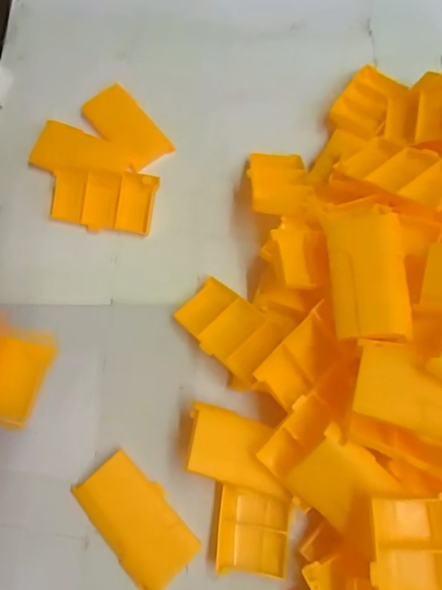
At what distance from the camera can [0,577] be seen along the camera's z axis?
0.213m

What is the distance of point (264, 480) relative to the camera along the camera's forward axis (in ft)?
0.751

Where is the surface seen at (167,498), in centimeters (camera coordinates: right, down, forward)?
(-2.9, 10.7, 23.9)

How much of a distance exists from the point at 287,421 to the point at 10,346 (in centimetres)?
13.3

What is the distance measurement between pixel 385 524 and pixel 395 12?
37.3cm

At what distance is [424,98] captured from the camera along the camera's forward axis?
299 millimetres

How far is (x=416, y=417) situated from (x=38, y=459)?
18.8 centimetres

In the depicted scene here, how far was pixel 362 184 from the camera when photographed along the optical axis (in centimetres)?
26.3

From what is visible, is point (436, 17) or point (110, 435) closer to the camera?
point (110, 435)

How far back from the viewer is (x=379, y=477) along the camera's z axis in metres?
0.211

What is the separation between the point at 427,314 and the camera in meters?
0.224

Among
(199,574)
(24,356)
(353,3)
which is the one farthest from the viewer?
(353,3)

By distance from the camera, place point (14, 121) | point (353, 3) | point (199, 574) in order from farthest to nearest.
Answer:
point (353, 3), point (14, 121), point (199, 574)

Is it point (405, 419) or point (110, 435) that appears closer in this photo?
point (405, 419)

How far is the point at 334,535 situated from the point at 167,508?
83 millimetres

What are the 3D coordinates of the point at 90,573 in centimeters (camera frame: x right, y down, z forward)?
(-6.5, 13.7, 22.1)

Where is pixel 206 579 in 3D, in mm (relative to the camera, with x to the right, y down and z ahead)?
(-9, 141, 228)

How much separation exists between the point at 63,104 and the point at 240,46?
0.142 metres

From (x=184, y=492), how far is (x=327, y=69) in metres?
0.312

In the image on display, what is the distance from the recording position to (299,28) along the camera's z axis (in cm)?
36.2

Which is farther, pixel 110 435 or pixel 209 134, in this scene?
pixel 209 134

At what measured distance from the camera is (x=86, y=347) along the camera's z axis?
262 mm

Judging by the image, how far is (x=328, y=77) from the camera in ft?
1.139
